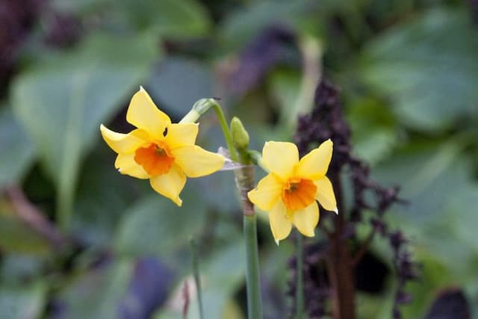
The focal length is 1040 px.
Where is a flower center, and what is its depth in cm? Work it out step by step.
Pixel: (154, 159)
Opposite edges: (134, 153), (171, 165)
Apparent size = √((171 − 134)² + (165 − 153)²) = 39 px
Actual size ≈ 1.4 cm
Distance = focal length × actual size ÷ apparent size = 1040 × 1.4 ÷ 39 = 37.3 cm
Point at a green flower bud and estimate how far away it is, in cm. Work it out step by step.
Pixel: (239, 134)
Opposite edges: (234, 117), (243, 149)
Apparent size = √((243 − 234)² + (149 − 117)²) = 33 px
Actual size ≈ 1.2 cm
Distance = focal length × actual size ÷ apparent size = 1040 × 1.2 ÷ 33 = 37.8 cm
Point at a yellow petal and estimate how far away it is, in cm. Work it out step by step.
Pixel: (197, 160)
Opposite edges: (171, 153), (222, 166)
Apparent size = √((222 − 171)² + (166 − 153)²) = 53 px
Actual size ≈ 1.9 cm
Distance = focal length × actual size ÷ apparent size = 1040 × 1.9 ÷ 53 = 37.3 cm
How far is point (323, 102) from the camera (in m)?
0.46
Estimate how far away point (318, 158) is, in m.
0.37
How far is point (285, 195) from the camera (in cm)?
37.9
